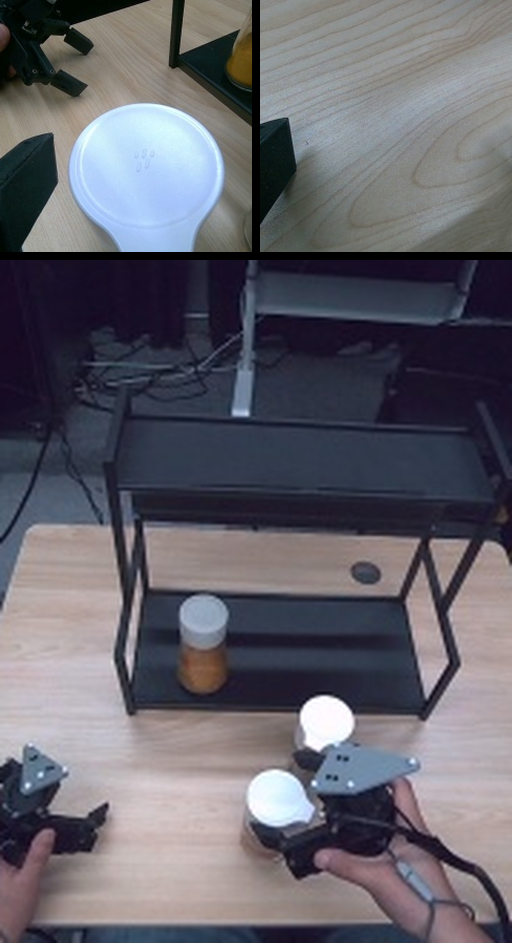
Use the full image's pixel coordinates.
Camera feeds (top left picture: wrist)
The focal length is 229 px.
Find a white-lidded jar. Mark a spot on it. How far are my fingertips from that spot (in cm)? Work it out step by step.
Where the fingertips would meet: pixel (151, 139), depth ≈ 11.2 cm
White-lidded jar: pixel (147, 168), depth ≈ 8.6 cm
Ahead = object depth - fingertip depth = 8.6 - 11.2 = -2.6 cm
Right of the fingertips ≈ -0.3 cm
Down from the fingertips ≈ 0.9 cm
Total distance = sqrt(ahead^2 + right^2 + down^2) = sqrt((-2.6)^2 + (-0.3)^2 + 0.9^2) = 2.8 cm
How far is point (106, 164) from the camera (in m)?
0.09
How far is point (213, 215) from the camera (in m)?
0.20
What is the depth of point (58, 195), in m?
0.21
